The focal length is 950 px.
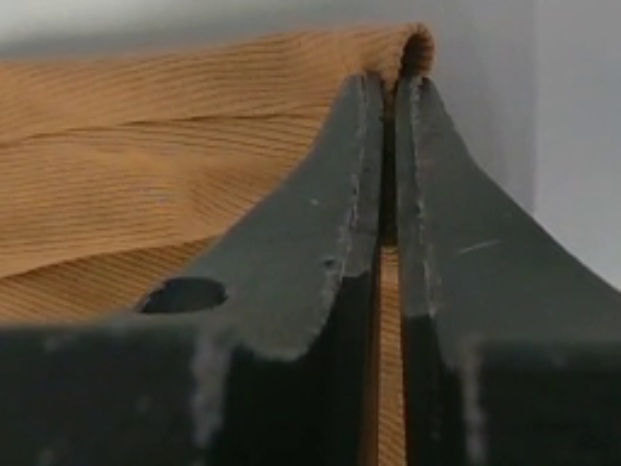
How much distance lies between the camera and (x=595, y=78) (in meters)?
0.169

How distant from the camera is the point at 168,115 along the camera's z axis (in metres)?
0.192

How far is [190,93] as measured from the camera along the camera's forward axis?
0.189 m

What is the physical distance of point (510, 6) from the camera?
17.2cm

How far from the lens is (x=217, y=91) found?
187 millimetres

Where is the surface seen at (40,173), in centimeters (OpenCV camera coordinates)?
(-5.7, -1.3, 20.6)

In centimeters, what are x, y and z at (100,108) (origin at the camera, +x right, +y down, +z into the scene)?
(-4.3, -2.6, 19.7)

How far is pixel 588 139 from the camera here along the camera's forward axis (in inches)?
6.77

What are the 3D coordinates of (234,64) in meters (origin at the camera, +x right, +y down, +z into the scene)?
(-0.015, -0.033, 0.182)

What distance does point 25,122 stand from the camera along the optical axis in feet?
0.671

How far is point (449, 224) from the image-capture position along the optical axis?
9.3 cm

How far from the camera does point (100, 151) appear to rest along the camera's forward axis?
0.656 ft
